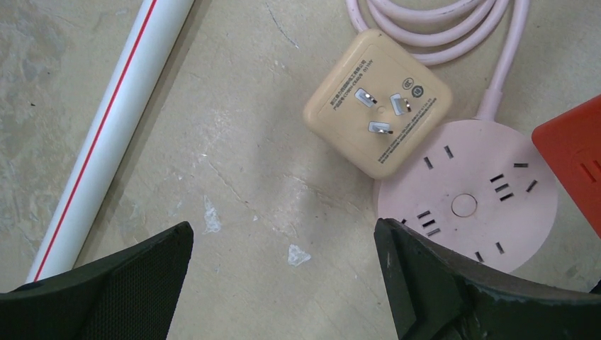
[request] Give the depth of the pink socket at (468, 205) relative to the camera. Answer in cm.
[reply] 17.7 cm or so.
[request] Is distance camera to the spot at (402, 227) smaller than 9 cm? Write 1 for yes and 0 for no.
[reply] 0
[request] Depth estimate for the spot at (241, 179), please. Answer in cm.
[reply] 22.2 cm or so.
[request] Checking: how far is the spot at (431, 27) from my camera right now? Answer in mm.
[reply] It's about 188 mm away.
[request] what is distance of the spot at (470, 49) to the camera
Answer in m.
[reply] The spot at (470, 49) sits about 0.185 m away.
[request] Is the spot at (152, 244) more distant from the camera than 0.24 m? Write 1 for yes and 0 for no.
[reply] 0
